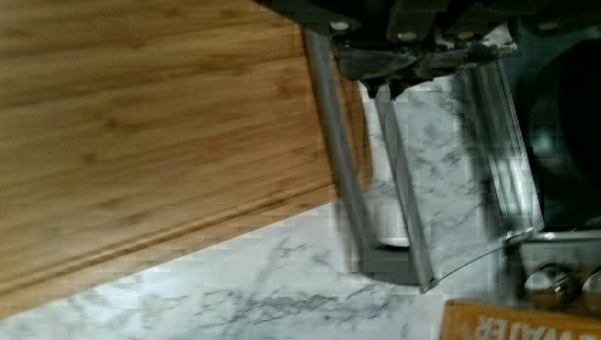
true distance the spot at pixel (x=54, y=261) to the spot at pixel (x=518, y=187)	16 in
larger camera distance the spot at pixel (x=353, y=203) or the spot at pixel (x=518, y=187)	The spot at pixel (x=518, y=187)
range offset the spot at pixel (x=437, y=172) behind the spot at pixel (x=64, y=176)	6 in
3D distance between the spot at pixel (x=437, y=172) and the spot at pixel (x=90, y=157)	13 in
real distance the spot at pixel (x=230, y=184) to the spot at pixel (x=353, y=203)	4 in
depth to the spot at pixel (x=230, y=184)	14 in
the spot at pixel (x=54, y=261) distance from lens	12 in
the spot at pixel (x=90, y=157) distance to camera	12 in
